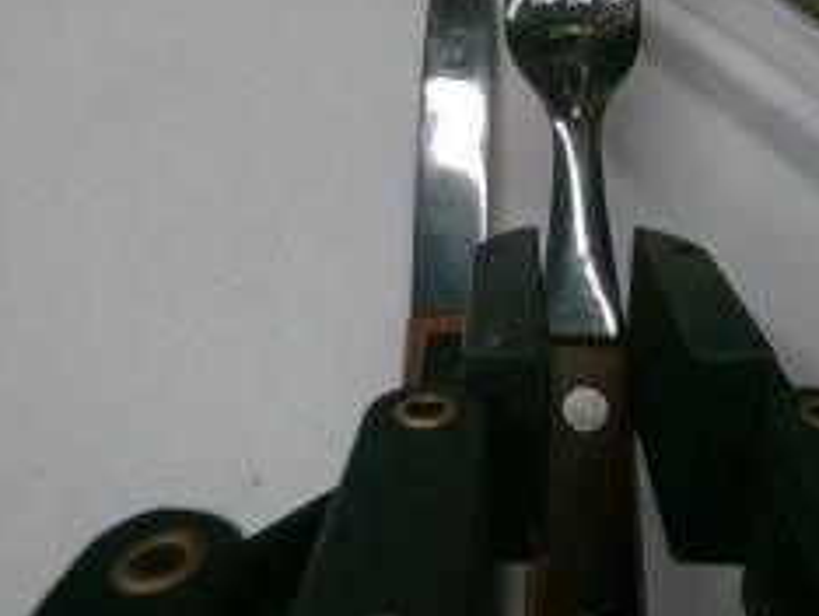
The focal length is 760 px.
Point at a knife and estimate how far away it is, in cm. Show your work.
Position in the image: (460, 68)
Edge pixels: (417, 142), (487, 147)
Apparent span = √((487 - 417)² + (147 - 142)²) = 70 px
True span ≈ 1.4 cm
Distance from the camera = focal length · true span / apparent span = 760 · 1.4 / 70 = 15.2 cm
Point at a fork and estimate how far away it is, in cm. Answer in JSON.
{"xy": [572, 29], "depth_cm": 12.3}
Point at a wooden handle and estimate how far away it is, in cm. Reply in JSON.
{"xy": [582, 600], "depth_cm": 7.6}
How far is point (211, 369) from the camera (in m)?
0.13
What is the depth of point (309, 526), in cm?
6.7
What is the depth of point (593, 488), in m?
0.08
